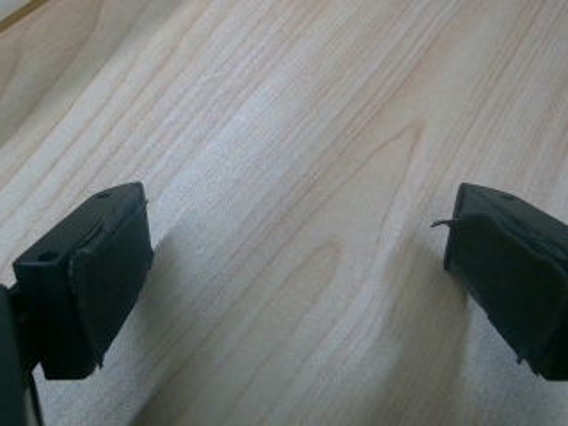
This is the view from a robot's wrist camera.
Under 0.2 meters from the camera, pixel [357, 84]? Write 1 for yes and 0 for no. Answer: 1
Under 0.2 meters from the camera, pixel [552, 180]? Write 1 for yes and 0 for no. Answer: 1
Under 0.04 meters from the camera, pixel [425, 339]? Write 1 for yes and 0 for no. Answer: 0
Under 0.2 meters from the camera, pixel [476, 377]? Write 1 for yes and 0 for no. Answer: 1
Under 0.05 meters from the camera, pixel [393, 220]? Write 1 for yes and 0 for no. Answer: 0
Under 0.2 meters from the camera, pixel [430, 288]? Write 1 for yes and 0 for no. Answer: 1
